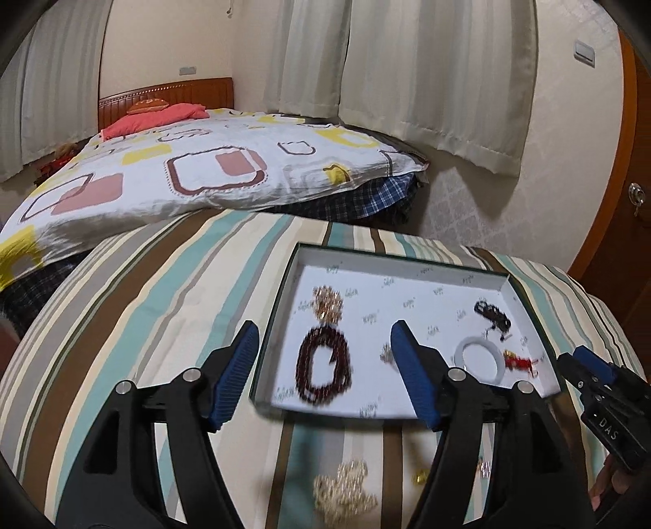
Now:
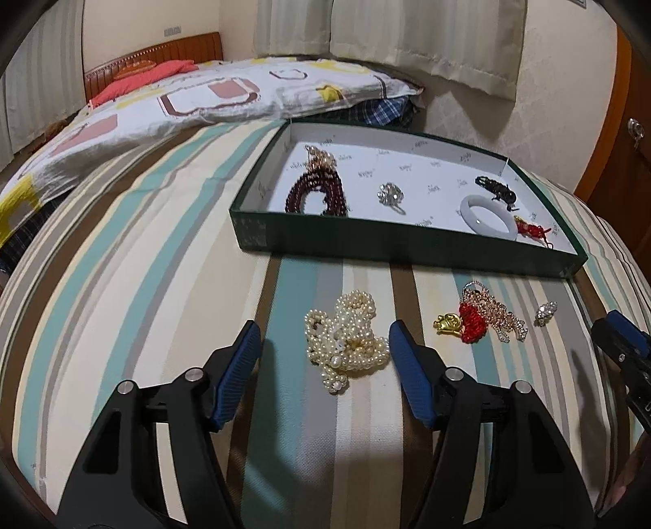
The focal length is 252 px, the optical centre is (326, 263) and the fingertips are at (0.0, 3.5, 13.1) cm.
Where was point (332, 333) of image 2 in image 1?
[334, 499]
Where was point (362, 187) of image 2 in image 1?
[365, 340]
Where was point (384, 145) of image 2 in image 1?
[390, 272]
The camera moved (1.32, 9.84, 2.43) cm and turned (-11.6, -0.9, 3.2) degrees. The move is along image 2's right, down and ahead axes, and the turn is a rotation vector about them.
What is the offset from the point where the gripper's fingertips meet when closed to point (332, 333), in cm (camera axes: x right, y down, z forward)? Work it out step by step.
Match in image 1: (334, 499)
Lens distortion: too large to triangulate
Depth ≈ 12.0 cm
Right of the camera ≈ 0.3 cm
Down from the camera ≈ 3.5 cm
Offset = (right, down, depth) − fingertips = (0.3, 3.5, 12.0) − (0.0, 3.5, 13.1) = (0.3, 0.0, -1.1) cm
Between the fingers? yes
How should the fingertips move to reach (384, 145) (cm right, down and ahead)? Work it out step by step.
Match in image 1: (390, 272)
Lens distortion: too large to triangulate
Depth ≈ 30.4 cm
Right of the camera ≈ 7.8 cm
Down from the camera ≈ -15.7 cm
Offset = (right, down, depth) − fingertips = (7.8, -15.7, 30.4) − (0.0, 3.5, 13.1) = (7.8, -19.2, 17.3) cm
Between the fingers? no
